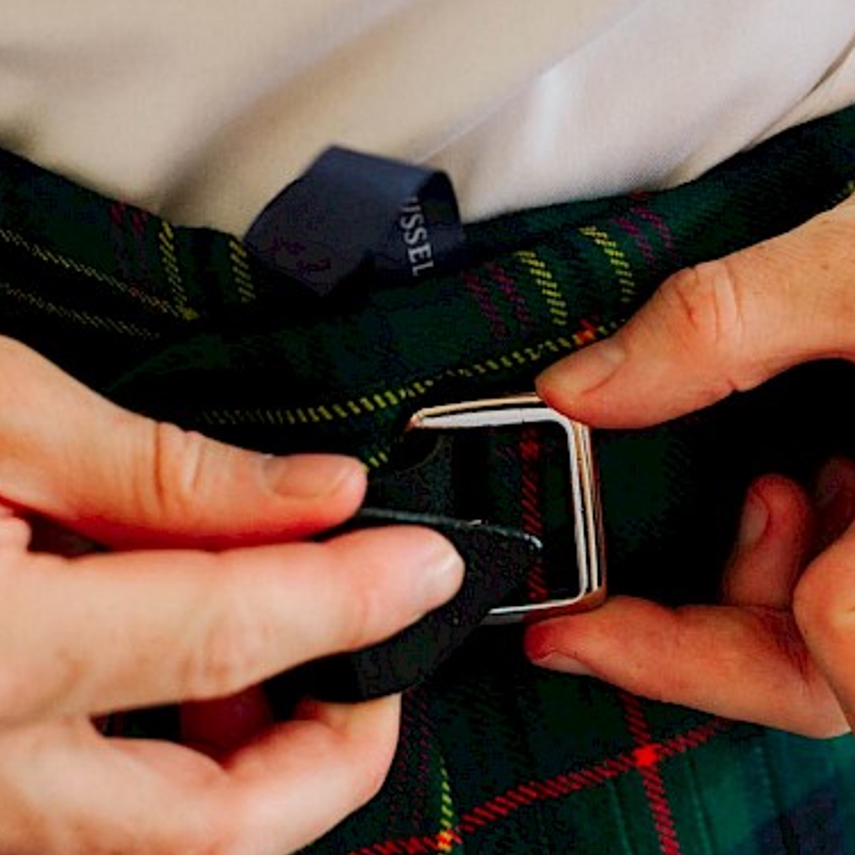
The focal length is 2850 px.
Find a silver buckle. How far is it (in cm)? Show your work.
Location: (575, 493)
Edge pixels: (495, 400), (596, 607)
Span in the image = √((596 − 495)² + (607 − 400)²) = 230 px
Actual span ≈ 4.5 cm
Distance = focal length × actual span / span in the image = 2850 × 4.5 / 230 = 55.8 cm
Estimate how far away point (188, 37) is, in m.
0.527
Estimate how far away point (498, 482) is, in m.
0.553
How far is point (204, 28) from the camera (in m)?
0.526
